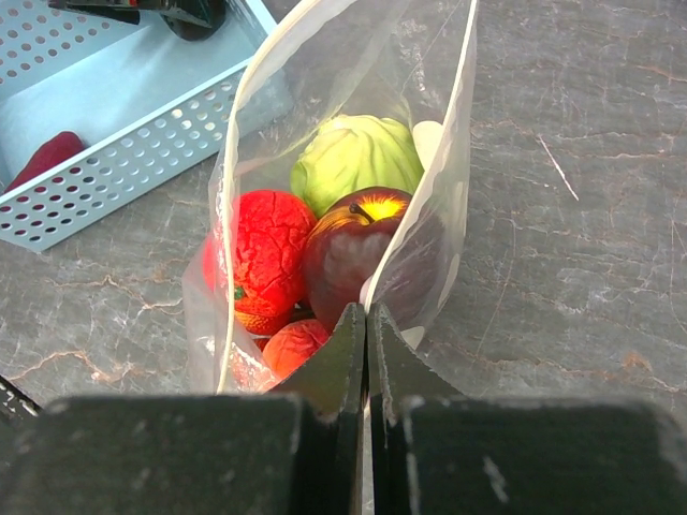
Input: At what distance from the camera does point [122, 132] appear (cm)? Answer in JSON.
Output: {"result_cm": 35.8}
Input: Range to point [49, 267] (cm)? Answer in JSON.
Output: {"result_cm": 42.7}
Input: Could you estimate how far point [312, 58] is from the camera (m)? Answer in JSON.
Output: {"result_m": 0.226}
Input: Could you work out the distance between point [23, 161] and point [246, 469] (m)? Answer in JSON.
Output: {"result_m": 0.542}
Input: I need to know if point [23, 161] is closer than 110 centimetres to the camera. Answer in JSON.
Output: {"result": true}
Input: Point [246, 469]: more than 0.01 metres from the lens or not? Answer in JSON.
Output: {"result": true}
